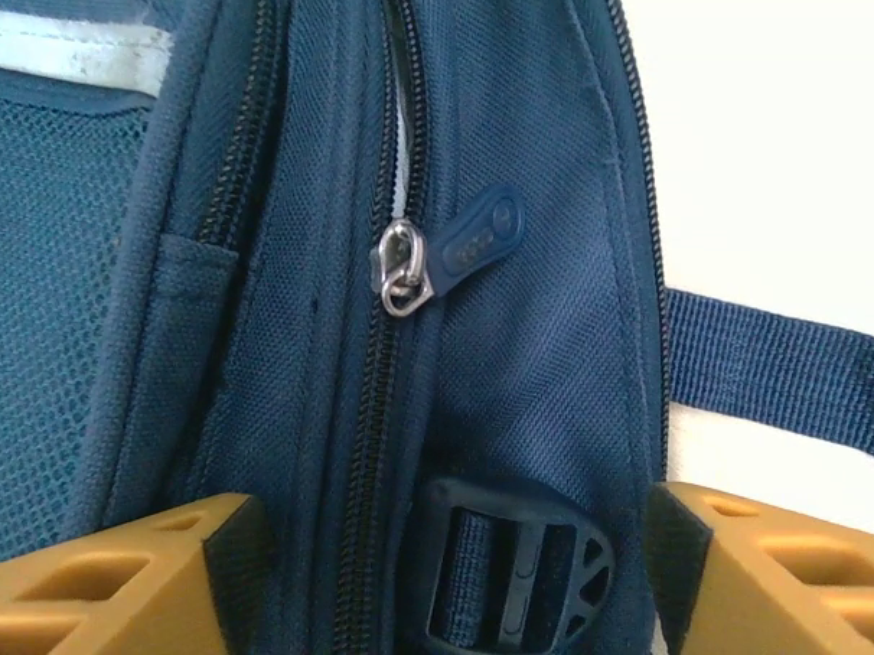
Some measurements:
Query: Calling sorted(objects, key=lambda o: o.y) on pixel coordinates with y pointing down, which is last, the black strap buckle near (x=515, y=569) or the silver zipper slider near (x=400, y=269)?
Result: the black strap buckle
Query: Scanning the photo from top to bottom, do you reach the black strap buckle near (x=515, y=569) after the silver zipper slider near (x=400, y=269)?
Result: yes
